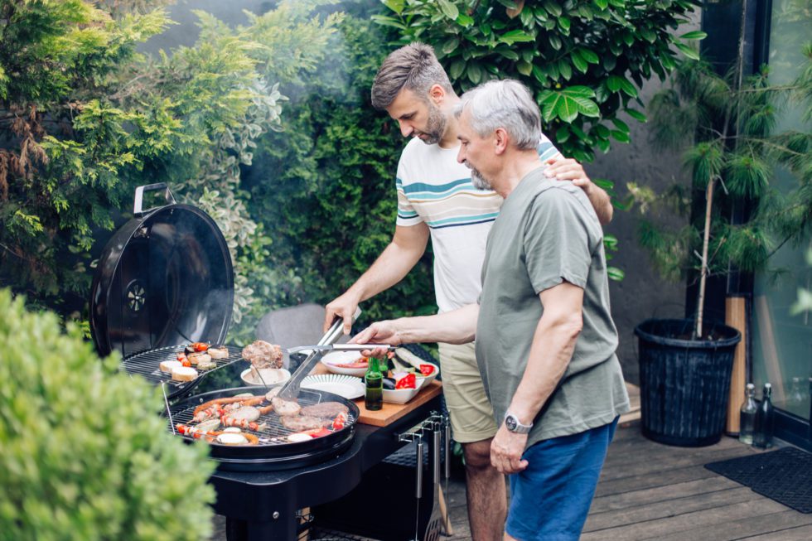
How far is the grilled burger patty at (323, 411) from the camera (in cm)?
245.3
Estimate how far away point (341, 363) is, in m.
3.016
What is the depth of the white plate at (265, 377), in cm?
271.9
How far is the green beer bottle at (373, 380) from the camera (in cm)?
258.4
